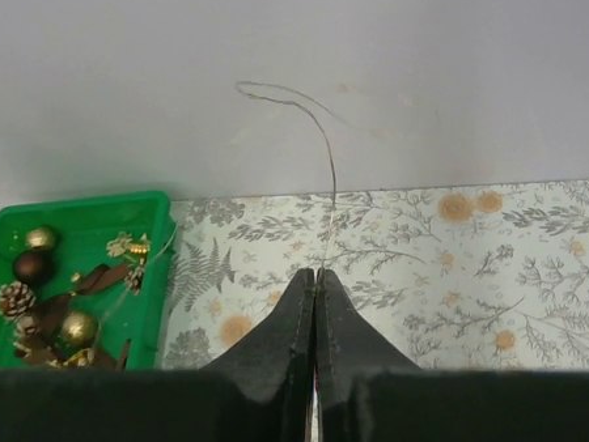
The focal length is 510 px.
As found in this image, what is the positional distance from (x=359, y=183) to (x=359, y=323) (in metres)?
0.536

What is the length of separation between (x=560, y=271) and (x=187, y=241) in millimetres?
443

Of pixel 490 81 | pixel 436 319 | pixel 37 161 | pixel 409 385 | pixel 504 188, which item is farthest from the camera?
pixel 37 161

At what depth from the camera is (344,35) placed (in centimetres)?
42.6

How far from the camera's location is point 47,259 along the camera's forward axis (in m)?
0.672

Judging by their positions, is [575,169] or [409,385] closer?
[409,385]

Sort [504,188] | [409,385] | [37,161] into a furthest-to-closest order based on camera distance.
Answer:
[37,161] > [504,188] > [409,385]

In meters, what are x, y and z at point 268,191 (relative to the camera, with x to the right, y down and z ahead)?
(-0.032, -0.038, 0.662)

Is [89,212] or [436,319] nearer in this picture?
[436,319]

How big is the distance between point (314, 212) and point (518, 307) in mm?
261

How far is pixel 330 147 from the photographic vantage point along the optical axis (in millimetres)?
566

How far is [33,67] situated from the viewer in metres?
0.492

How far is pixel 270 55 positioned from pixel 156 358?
0.364 m

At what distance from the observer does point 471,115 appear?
49.8 cm

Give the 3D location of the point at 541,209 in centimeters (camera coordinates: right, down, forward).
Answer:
(28.2, -1.3, 57.0)

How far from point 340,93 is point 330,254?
20.1 centimetres

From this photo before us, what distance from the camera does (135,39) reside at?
45.1cm

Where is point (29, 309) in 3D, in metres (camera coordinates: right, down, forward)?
(-0.327, 0.109, 0.647)

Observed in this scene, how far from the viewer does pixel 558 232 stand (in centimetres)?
55.3

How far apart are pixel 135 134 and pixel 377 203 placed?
293mm

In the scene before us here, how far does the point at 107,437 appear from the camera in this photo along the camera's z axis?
32mm

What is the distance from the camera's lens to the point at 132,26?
1.436ft

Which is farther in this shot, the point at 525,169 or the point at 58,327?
the point at 58,327
